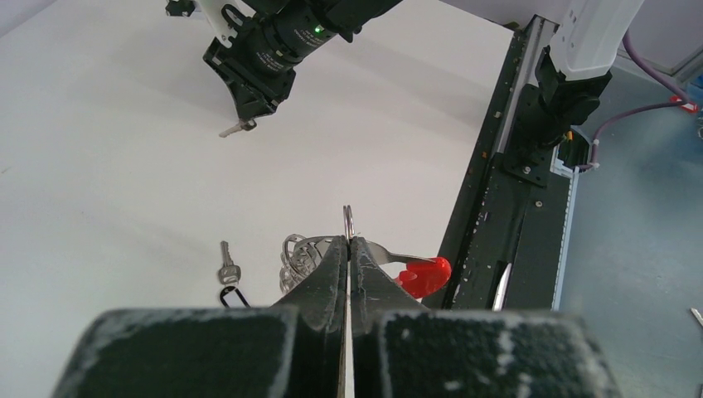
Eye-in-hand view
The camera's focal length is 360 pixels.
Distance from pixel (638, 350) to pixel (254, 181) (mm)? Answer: around 524 millimeters
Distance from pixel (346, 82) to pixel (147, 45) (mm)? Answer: around 315 millimeters
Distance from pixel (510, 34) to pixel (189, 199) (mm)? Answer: around 652 millimeters
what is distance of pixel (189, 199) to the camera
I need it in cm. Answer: around 44.6 centimeters
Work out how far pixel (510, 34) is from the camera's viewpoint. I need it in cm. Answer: around 68.9 centimeters
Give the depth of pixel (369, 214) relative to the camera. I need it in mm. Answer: around 471 millimeters
